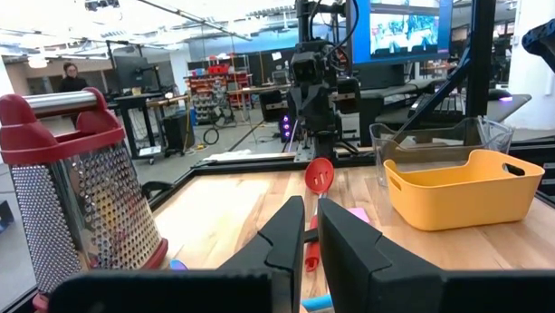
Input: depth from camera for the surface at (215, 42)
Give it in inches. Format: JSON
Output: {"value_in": 202.1}
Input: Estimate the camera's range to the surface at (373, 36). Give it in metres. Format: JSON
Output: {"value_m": 0.934}
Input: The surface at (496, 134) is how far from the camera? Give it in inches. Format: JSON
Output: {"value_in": 23.8}
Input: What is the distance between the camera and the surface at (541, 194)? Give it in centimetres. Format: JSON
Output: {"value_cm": 51.0}
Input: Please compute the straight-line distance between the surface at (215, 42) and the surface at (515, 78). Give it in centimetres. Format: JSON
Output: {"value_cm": 434.8}
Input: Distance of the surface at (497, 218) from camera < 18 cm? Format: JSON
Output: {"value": false}
